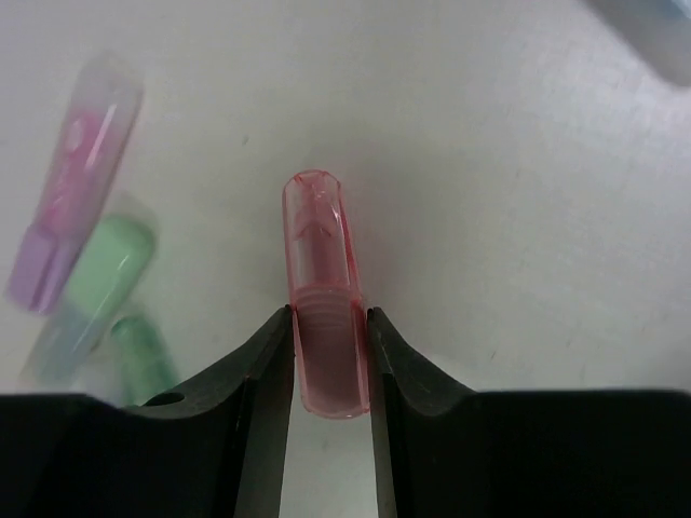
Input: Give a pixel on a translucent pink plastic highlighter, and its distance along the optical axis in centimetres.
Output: column 319, row 249, 14.5 cm
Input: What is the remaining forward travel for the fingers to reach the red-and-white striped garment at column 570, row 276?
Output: No red-and-white striped garment in view, so I can't say.
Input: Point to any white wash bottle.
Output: I can't spot any white wash bottle.
